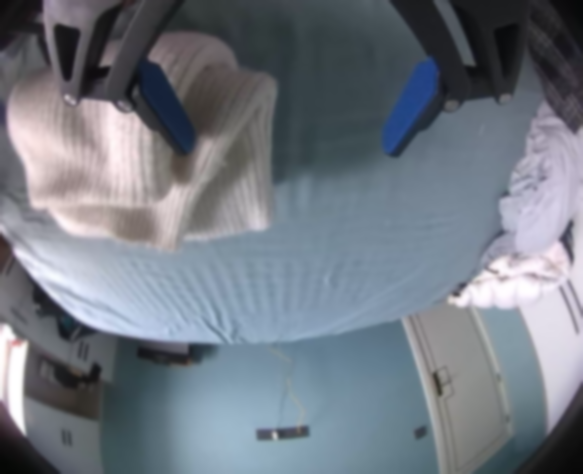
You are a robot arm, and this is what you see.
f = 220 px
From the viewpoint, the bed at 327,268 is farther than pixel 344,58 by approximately 25 cm.
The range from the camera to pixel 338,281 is 48 cm.
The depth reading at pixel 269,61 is 19 cm.
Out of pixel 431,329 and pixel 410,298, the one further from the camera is pixel 431,329.
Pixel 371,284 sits 51 cm from the camera.
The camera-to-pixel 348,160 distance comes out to 29 cm.
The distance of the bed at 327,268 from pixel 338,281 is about 6 cm.
